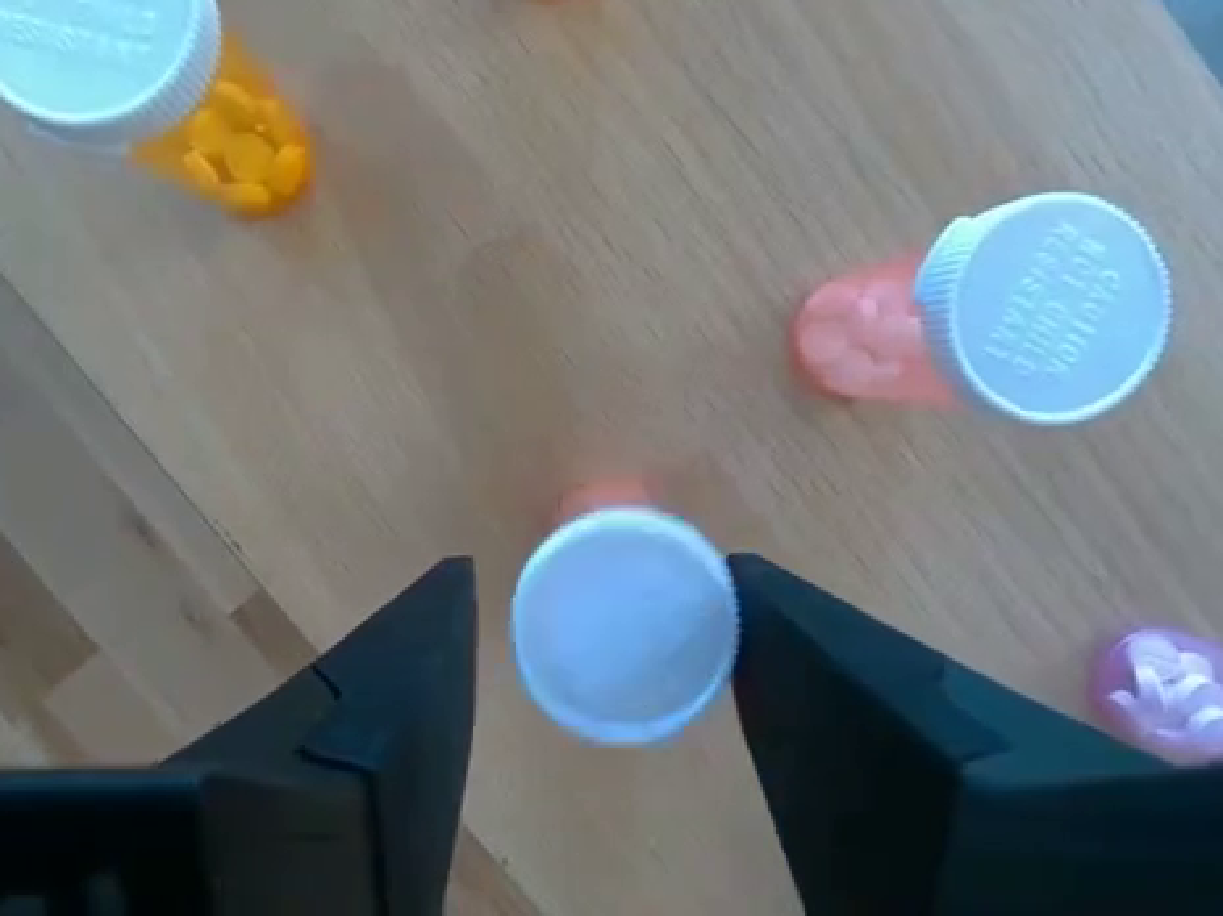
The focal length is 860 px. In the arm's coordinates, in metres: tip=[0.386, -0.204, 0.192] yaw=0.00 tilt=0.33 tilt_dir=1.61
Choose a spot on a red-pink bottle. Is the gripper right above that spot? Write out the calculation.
Red-pink bottle: at (622, 622)
Going straight down, the gripper lands at: (615, 587)
Gap right in the image: about 0.000 m
Gap up in the image: about -0.001 m
Image right, in the arm's axes = (cos(yaw), sin(yaw)) = (cos(0.00), sin(0.00)) = (1.000, 0.000)
Image up, in the arm's axes = (-sin(yaw), cos(yaw)) = (0.000, 1.000)
Move = gap right * image right + gap up * image up = 0.000 * (1.000, 0.000) + (-0.001) * (0.000, 1.000) = (0.000, -0.001) m
New position = tip + move = (0.386, -0.204) + (0.000, -0.001) = (0.386, -0.205) m
Length of the move = sqrt(0.000^2 + (-0.001)^2) = 0.001 m
Lined up (within 0.02 m)? 0.001 < 0.02, so yes
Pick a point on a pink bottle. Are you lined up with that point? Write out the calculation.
Pink bottle: at (1187, 685)
Going straight down, the gripper lands at: (615, 587)
Gap right in the image: about 0.108 m
Gap up in the image: about -0.026 m
Image right, in the arm's axes = (cos(yaw), sin(yaw)) = (cos(0.00), sin(0.00)) = (1.000, 0.000)
Image up, in the arm's axes = (-sin(yaw), cos(yaw)) = (0.000, 1.000)
Move = gap right * image right + gap up * image up = 0.108 * (1.000, 0.000) + (-0.026) * (0.000, 1.000) = (0.108, -0.026) m
New position = tip + move = (0.386, -0.204) + (0.108, -0.026) = (0.494, -0.230) m
Length of the move = sqrt(0.108^2 + (-0.026)^2) = 0.111 m
Lined up (within 0.02 m)? 0.111 >= 0.02, so no
